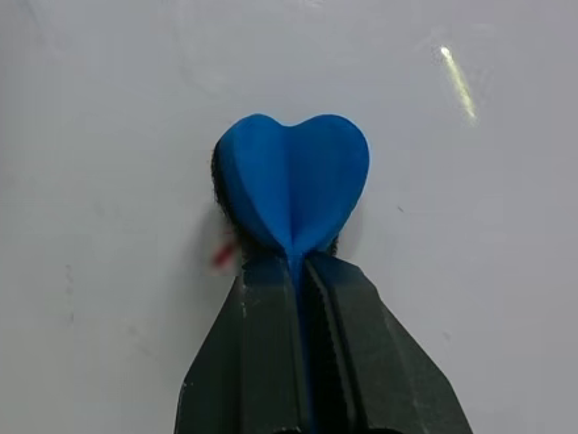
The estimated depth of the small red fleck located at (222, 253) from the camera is 13 centimeters.
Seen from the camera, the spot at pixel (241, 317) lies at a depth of 7 centimeters.
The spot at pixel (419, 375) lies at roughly 7 centimeters from the camera.
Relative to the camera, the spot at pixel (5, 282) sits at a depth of 13 centimeters.
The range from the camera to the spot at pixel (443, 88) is 13 centimeters.
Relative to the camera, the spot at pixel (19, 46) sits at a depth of 13 centimeters.
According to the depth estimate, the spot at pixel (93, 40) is 13 centimeters from the camera.
